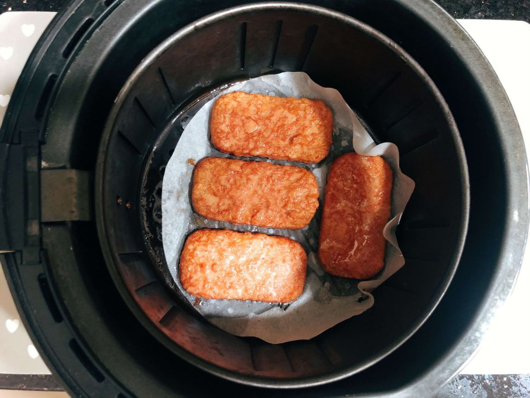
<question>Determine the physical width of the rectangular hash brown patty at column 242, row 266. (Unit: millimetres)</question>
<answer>48 millimetres.</answer>
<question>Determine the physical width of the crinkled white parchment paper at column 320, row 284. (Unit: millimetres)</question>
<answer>192 millimetres.</answer>
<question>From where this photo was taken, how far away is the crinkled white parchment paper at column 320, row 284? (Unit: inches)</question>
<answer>12.4 inches.</answer>
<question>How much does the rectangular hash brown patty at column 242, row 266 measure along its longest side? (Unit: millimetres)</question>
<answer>89 millimetres.</answer>
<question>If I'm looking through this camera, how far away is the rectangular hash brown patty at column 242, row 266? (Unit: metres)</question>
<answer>0.306 metres.</answer>
